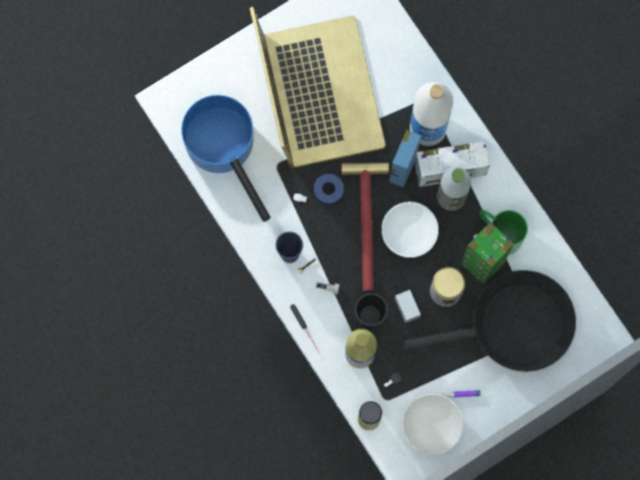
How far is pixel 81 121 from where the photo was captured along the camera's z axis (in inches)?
205.37

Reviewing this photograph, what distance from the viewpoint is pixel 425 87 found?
4284 mm

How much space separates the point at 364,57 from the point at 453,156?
13.66 inches

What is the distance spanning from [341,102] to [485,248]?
1.802 feet

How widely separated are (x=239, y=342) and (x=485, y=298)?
91.4cm

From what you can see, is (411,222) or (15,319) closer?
(411,222)

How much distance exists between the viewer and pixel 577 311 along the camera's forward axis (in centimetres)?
443.5

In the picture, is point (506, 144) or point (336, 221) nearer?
point (336, 221)

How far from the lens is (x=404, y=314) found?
439.0 centimetres

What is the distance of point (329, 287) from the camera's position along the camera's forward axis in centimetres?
442.4

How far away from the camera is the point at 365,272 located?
442.8 cm

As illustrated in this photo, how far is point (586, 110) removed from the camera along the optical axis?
5229 millimetres

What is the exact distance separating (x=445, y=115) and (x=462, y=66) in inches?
38.98

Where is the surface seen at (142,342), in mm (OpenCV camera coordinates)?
(-478, 276, 5087)

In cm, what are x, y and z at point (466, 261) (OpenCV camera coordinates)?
(34.1, 5.0, 439.5)

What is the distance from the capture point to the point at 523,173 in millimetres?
5191
